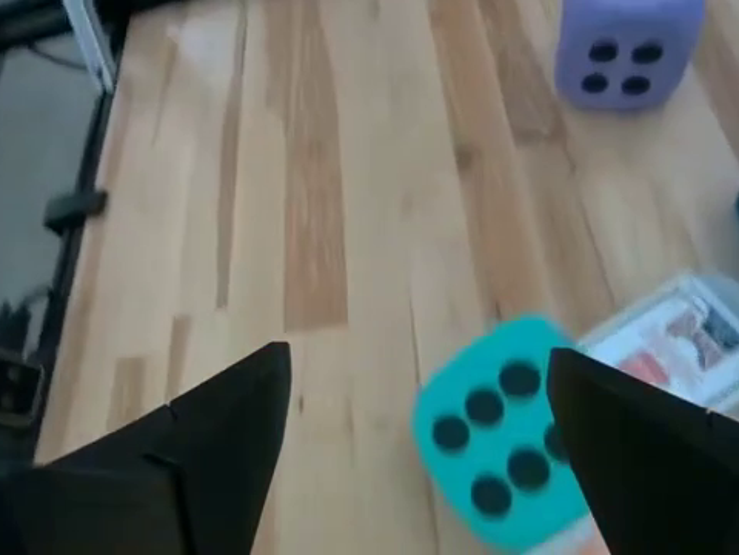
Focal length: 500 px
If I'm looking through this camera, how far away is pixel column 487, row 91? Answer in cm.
39.0 centimetres
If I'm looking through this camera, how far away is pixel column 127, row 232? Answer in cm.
41.8 centimetres
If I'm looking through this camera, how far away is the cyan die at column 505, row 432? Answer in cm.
19.9 centimetres
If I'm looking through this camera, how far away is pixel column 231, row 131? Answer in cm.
43.9 centimetres
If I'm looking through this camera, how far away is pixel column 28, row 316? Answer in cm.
38.1 centimetres
